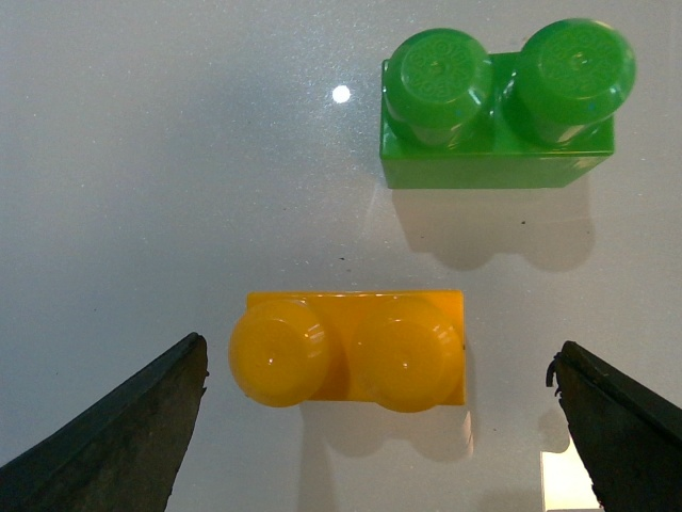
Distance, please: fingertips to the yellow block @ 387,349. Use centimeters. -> 0.3 cm
